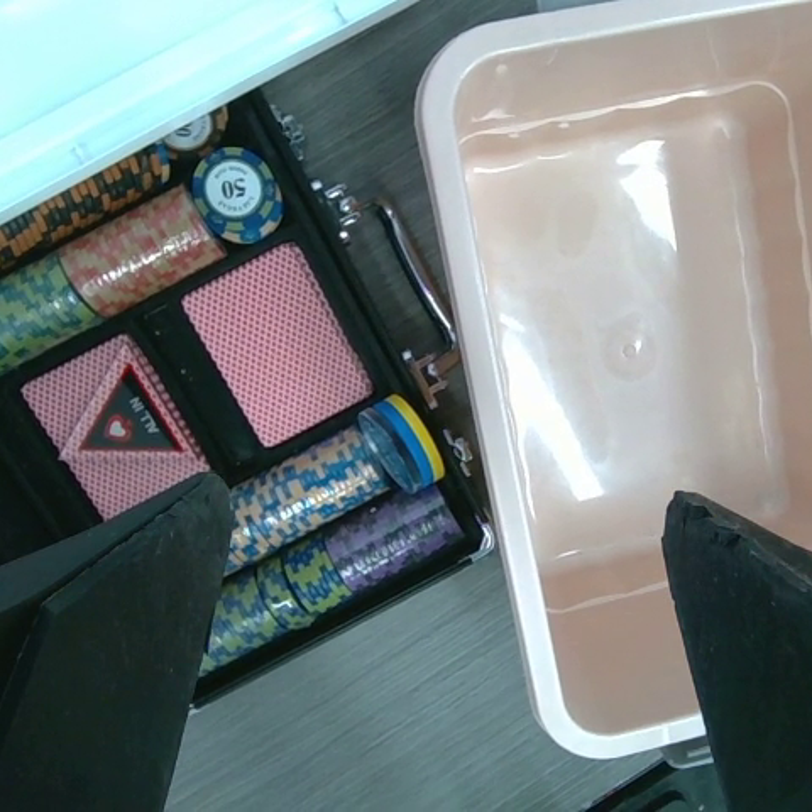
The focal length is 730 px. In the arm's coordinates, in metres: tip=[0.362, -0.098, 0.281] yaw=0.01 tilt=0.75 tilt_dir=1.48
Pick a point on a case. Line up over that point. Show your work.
Case: at (234, 339)
Where the gripper would land: (407, 385)
Error right in the image ~ -0.089 m
Error up in the image ~ 0.024 m
Image right, in the arm's axes = (cos(yaw), sin(yaw)) = (cos(0.01), sin(0.01)) = (1.000, 0.010)
Image up, in the arm's axes = (-sin(yaw), cos(yaw)) = (-0.010, 1.000)
Move = error right * image right + error up * image up = -0.089 * (1.000, 0.010) + 0.024 * (-0.010, 1.000) = (-0.089, 0.023) m
Goal = tip + move = (0.362, -0.098) + (-0.089, 0.023) = (0.273, -0.075) m
Distance to move = sqrt((-0.089)**2 + 0.023**2) = 0.092 m
Already lined up (within 0.02 m)? 0.092 >= 0.02, so no
